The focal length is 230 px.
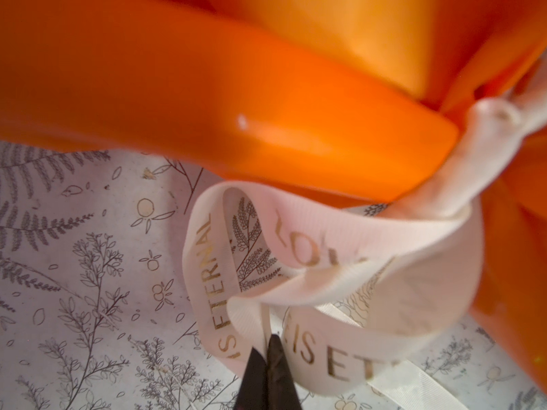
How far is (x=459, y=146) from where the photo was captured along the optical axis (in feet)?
0.171

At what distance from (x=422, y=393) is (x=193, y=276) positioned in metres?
0.152

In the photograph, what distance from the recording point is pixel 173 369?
0.414 ft

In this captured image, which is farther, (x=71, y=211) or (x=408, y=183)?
(x=71, y=211)

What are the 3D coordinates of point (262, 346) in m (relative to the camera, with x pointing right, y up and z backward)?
(-0.004, -0.048, -0.081)

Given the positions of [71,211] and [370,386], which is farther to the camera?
[370,386]

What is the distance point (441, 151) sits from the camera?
0.053 meters

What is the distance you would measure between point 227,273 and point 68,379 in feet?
0.371

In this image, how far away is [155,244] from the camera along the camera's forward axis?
11.3cm

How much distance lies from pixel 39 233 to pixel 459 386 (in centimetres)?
24.7

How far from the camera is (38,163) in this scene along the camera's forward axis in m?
0.103

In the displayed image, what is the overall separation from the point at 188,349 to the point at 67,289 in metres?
0.070

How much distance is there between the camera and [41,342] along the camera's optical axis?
11.9 cm

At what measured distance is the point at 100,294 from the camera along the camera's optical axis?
0.116 metres

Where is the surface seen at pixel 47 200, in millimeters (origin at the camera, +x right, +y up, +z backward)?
(-108, 2, -106)

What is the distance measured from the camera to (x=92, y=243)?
11.1 centimetres

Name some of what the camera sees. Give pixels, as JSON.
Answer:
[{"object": "ribbon", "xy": [214, 270]}]

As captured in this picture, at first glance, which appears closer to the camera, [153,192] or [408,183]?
[408,183]
